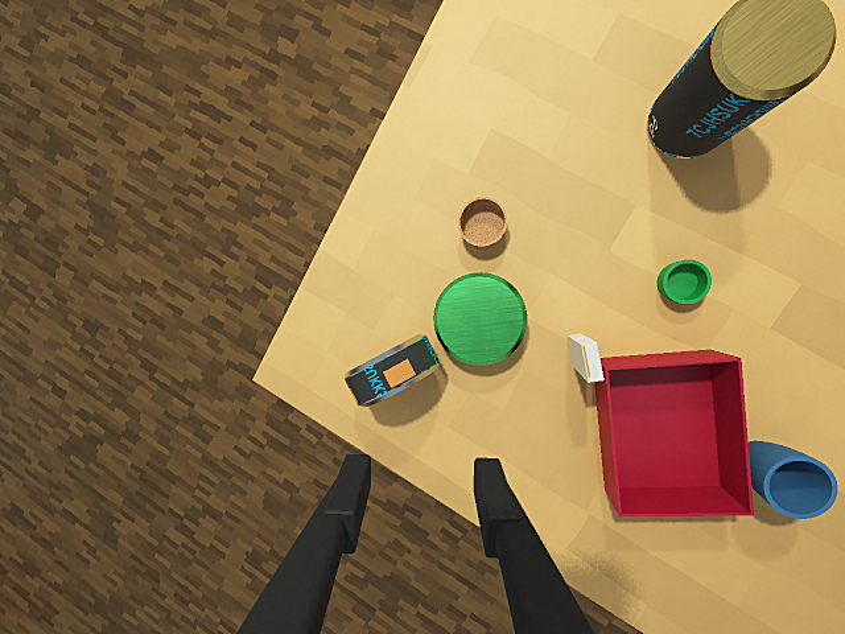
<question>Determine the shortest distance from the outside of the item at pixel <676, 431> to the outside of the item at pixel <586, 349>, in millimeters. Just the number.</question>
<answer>6</answer>
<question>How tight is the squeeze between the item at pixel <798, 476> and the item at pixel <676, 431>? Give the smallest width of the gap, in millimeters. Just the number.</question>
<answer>5</answer>
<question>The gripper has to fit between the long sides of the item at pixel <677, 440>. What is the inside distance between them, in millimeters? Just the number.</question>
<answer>96</answer>
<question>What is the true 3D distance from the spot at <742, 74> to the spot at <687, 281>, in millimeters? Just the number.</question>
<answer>172</answer>
